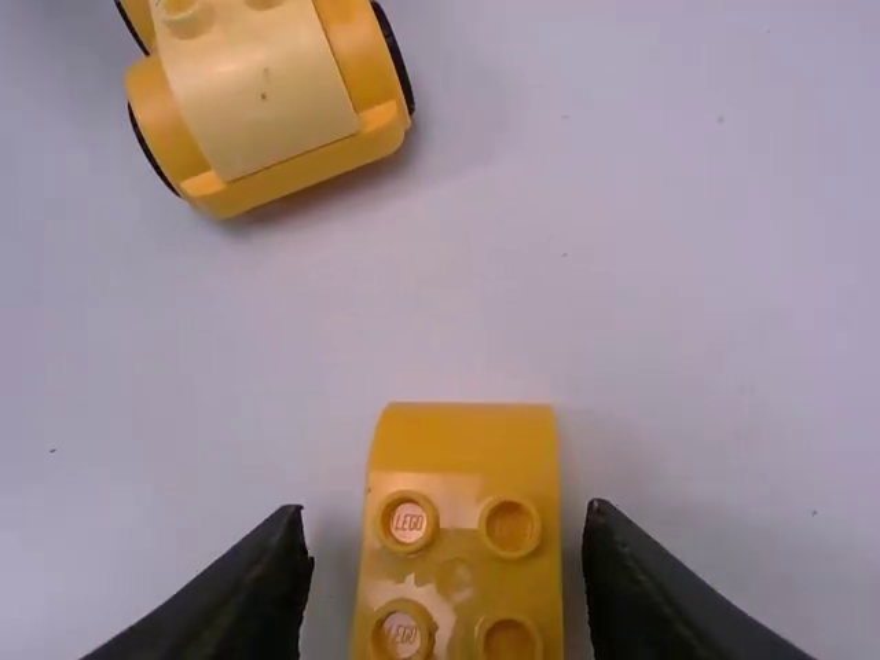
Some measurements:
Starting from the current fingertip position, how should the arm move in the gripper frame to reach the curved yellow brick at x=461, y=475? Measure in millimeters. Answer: The move is 2 mm right, 16 mm up and 3 mm back.
